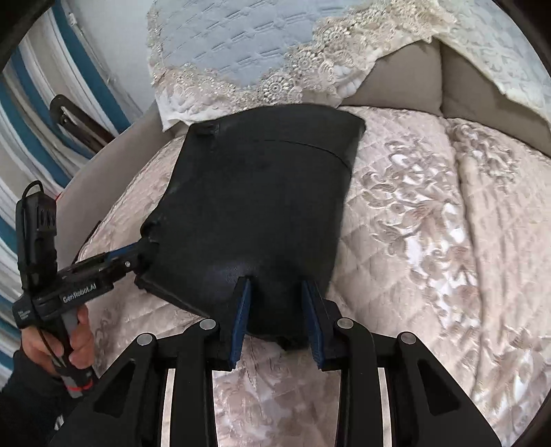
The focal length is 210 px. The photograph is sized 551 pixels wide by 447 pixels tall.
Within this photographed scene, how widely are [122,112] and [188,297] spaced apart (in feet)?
4.32

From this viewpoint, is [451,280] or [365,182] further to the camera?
[365,182]

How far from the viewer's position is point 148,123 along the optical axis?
1.572 ft

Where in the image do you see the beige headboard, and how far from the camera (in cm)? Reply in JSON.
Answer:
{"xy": [413, 79], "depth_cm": 21.5}

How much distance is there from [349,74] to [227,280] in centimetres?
33.3

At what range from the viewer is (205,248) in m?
0.17

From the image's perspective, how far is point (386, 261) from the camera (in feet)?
0.50

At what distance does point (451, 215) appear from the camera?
15.5 centimetres

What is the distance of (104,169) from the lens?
0.40 metres

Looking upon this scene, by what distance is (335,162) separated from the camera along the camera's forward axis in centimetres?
17.7

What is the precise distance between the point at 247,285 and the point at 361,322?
0.286 feet

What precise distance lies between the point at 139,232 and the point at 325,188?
0.27 meters

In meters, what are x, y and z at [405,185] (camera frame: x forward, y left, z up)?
(0.188, -0.138, 0.047)

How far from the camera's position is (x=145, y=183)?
380 millimetres

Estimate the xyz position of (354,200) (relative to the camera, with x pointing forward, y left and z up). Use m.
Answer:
(0.195, -0.079, 0.030)

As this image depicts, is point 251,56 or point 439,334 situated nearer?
point 439,334

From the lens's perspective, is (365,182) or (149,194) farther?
(149,194)

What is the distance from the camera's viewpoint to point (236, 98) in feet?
1.17
